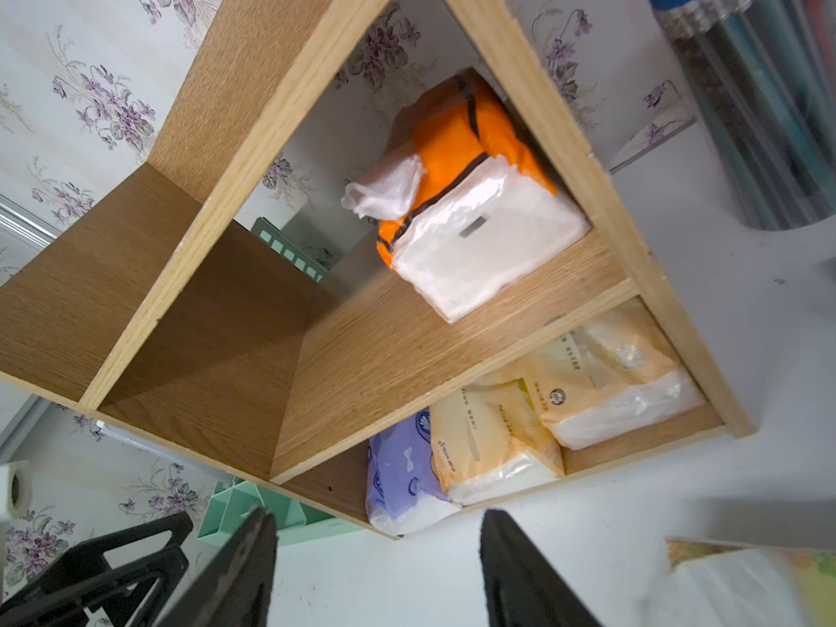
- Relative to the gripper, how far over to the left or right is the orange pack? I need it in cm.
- Right: 4.7 centimeters
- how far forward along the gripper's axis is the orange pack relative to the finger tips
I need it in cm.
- 15.6 centimeters
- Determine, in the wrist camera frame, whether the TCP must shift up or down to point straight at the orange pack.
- Up
